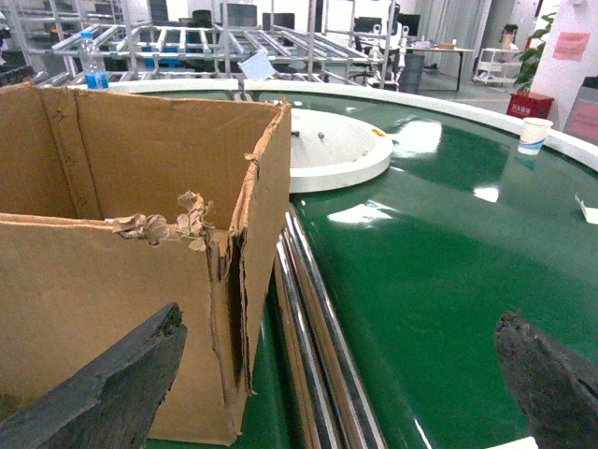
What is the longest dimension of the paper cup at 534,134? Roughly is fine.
10 centimeters or so.

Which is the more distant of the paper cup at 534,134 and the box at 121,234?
The paper cup is further away.

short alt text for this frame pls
Open cardboard box on a green-topped table

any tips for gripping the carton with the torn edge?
Grip an intact part of the wall gently, away from the ragged corner, so it doesn't tear further.

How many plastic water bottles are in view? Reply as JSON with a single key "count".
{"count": 1}

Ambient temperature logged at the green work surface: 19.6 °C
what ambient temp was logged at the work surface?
19.6 °C

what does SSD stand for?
Solid-state drive

